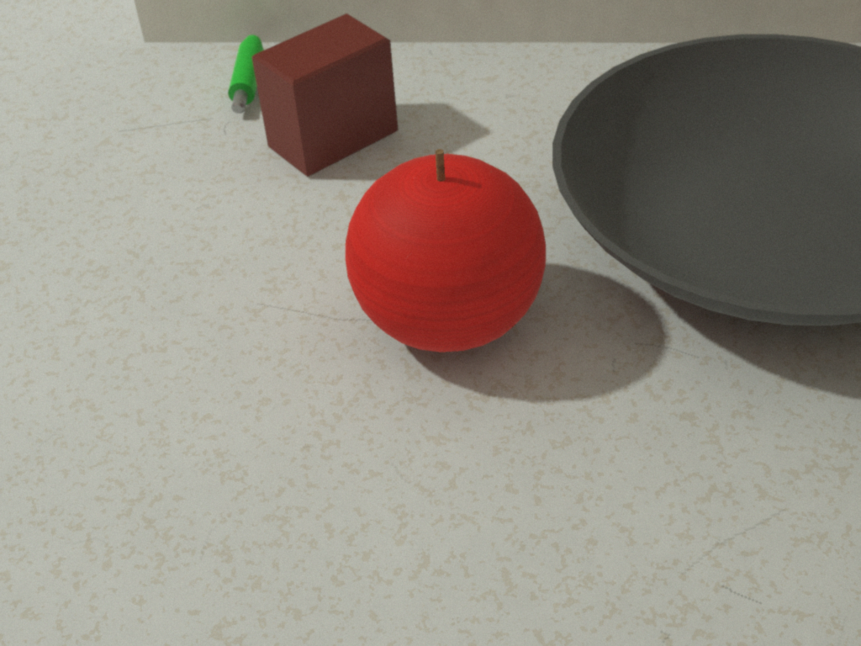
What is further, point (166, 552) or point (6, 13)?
point (6, 13)

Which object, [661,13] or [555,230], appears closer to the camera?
[555,230]

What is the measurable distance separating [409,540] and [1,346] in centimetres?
16.2

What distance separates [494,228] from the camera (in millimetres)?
350

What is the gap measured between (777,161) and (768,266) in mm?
60

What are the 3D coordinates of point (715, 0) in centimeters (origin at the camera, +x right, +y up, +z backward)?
(11.9, 13.5, -49.8)

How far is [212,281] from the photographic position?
1.371 ft

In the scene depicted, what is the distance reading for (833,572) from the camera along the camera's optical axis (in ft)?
1.047

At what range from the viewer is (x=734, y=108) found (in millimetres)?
454

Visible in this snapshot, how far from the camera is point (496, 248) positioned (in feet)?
1.145

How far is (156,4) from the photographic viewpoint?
52.4 cm

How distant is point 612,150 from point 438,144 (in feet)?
0.239

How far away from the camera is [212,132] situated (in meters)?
0.484

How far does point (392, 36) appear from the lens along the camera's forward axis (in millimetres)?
524

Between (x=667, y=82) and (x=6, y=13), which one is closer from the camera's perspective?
(x=667, y=82)

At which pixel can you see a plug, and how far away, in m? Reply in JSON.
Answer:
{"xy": [244, 74], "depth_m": 0.494}

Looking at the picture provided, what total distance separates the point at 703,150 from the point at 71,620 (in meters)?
0.278

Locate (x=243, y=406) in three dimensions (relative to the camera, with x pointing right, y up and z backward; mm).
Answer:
(-59, -26, -374)
